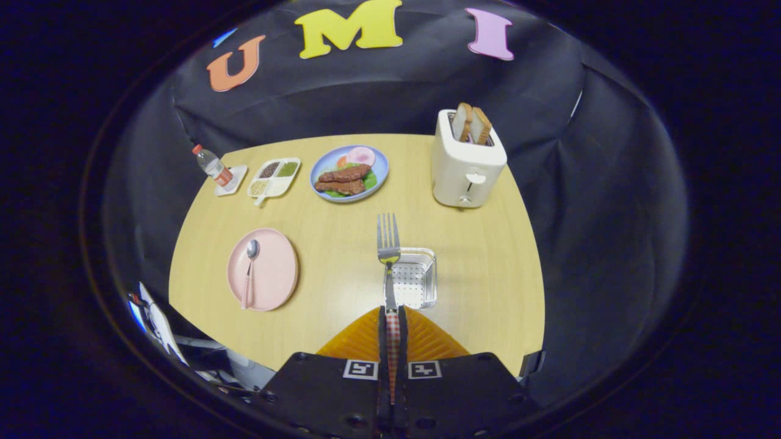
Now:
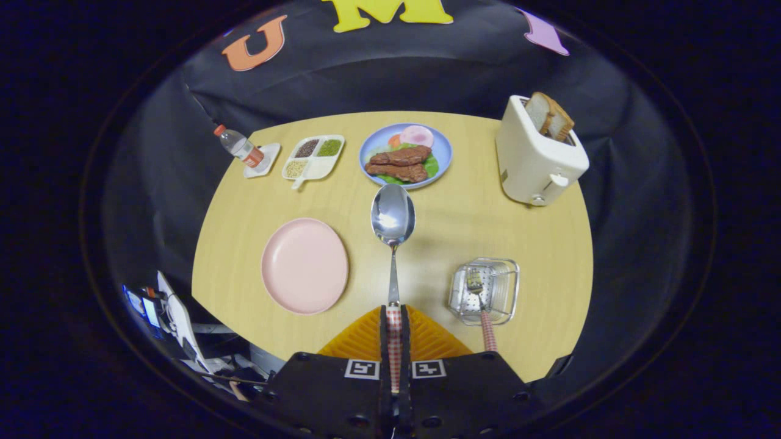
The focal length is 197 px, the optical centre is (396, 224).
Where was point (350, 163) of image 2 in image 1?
[303, 182]
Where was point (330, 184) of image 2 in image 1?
[286, 200]
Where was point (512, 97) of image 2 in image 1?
[441, 112]
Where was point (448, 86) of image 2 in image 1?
[394, 109]
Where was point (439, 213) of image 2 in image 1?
[376, 221]
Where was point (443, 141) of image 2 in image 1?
[383, 159]
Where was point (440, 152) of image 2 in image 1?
[380, 168]
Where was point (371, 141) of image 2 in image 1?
[321, 162]
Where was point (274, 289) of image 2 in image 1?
[238, 291]
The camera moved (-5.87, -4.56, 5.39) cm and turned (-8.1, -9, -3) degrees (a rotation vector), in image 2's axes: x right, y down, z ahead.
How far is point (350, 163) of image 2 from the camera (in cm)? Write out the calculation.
Match in image 1: (303, 182)
Lens distortion: too large to triangulate
Estimated depth ≈ 44.3 cm
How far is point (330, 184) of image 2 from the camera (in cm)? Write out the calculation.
Match in image 1: (286, 200)
Lens distortion: too large to triangulate
Estimated depth ≈ 42.6 cm
